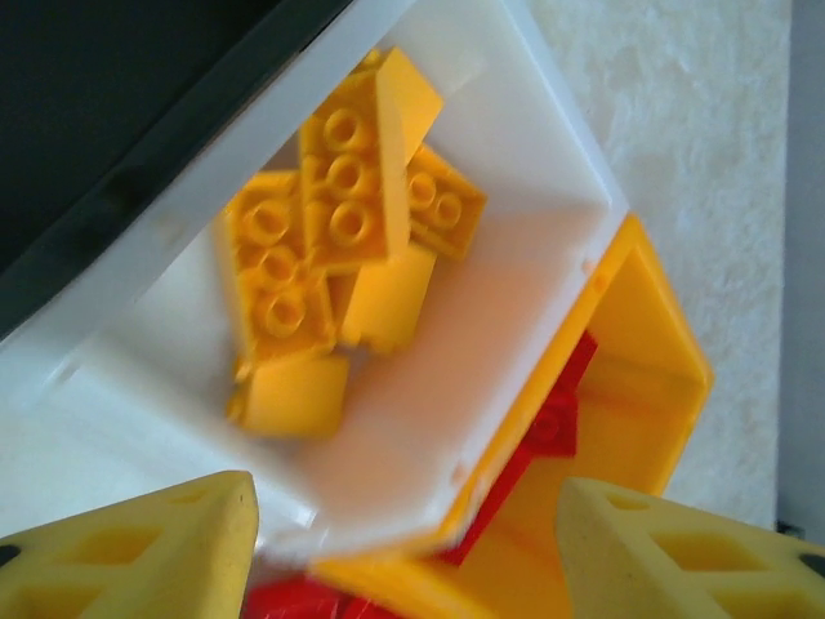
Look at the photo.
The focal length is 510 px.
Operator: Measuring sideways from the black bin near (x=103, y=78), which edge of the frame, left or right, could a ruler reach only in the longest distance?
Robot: right
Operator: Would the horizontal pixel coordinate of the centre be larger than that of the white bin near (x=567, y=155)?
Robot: no
